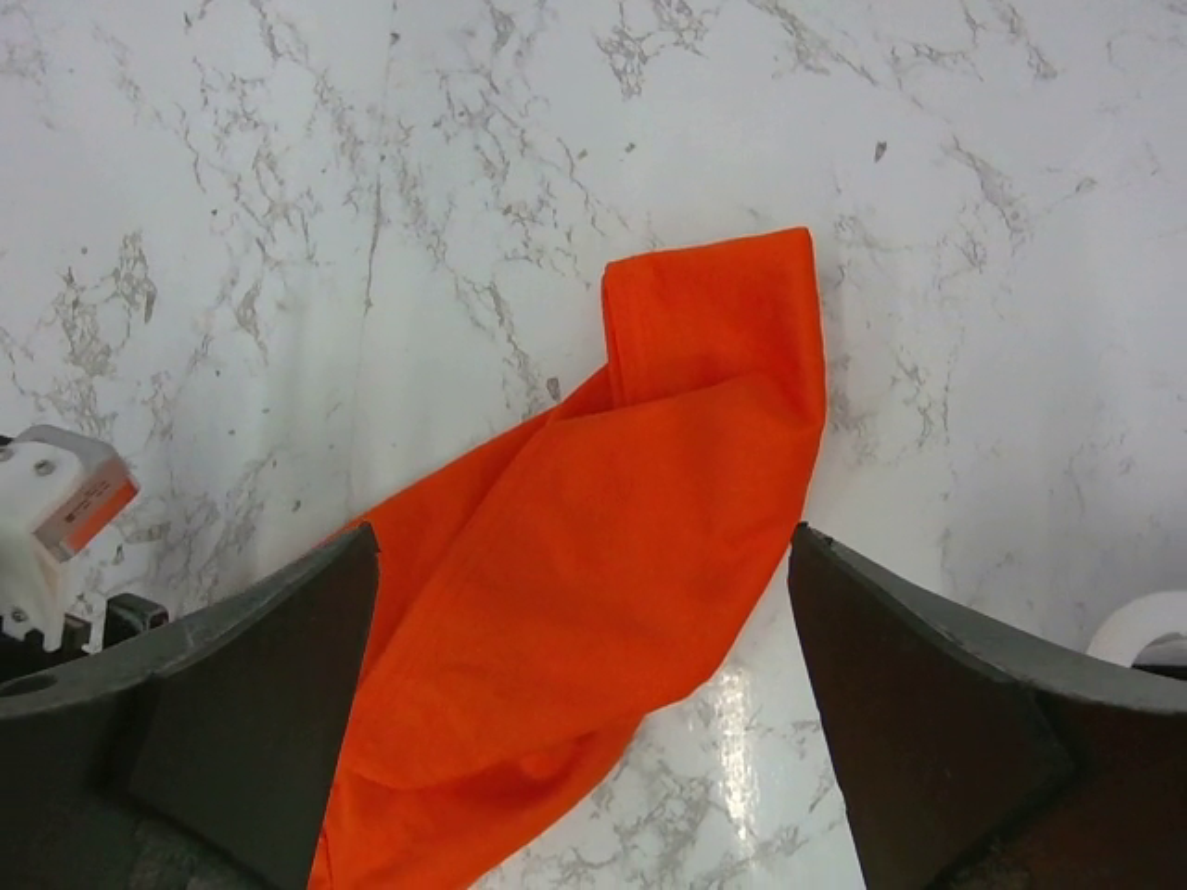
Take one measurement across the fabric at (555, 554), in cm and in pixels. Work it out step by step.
Physical size ≈ 16.5 cm
Endpoints: (460, 460), (693, 691)
Apparent size = √((693 - 460)² + (691 - 460)²) = 328 px
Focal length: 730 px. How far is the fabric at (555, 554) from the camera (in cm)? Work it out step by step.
Depth = focal length · physical size / apparent size = 730 · 16.5 / 328 = 36.7 cm
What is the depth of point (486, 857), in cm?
33.8
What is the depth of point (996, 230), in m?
0.395
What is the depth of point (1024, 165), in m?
0.401
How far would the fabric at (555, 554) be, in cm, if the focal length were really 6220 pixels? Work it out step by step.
Depth = focal length · physical size / apparent size = 6220 · 16.5 / 328 = 312.9 cm
